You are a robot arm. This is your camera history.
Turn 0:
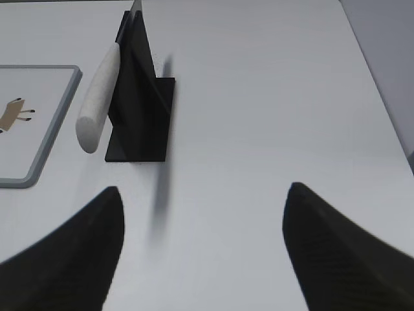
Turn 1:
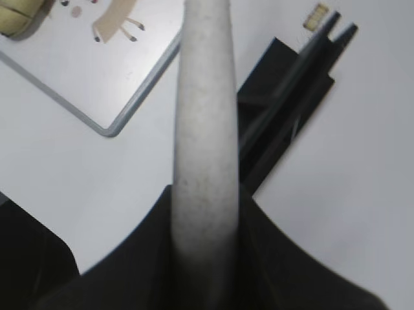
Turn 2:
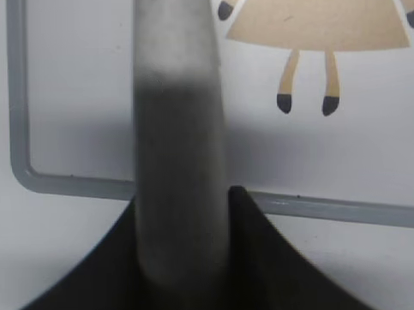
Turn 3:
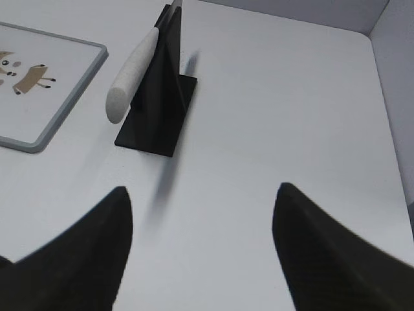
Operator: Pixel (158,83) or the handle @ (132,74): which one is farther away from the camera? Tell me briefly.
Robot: Pixel (158,83) is more distant.
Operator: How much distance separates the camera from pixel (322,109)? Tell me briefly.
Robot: 49.0 cm from the camera.
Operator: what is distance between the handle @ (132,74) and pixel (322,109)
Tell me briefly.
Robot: Approximately 31.6 cm.
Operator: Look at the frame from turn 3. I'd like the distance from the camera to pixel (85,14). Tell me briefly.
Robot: Somewhere near 57.6 cm.
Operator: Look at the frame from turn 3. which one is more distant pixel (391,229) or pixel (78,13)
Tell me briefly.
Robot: It would be pixel (78,13).
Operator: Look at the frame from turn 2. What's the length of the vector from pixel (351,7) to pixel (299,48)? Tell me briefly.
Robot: The distance is about 2.1 cm.
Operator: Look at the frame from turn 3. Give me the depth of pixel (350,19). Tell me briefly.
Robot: Its depth is about 62.7 cm.
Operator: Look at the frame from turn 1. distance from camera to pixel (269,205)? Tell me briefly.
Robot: Around 34.7 cm.
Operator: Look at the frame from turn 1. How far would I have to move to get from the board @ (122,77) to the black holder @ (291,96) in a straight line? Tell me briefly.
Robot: They're about 19.6 cm apart.
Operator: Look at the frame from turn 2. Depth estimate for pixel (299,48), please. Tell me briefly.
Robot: 14.6 cm.
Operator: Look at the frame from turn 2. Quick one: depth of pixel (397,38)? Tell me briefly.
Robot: The depth is 14.2 cm.
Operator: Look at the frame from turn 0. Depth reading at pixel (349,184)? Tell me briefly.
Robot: I'd estimate 37.8 cm.
